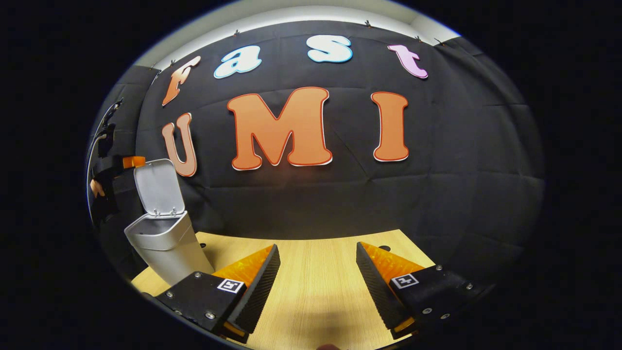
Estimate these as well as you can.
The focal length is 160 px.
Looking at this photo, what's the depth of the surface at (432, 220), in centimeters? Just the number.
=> 63.5
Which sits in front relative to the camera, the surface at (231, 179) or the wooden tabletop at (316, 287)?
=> wooden tabletop at (316, 287)
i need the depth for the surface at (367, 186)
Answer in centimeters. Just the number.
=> 57.6
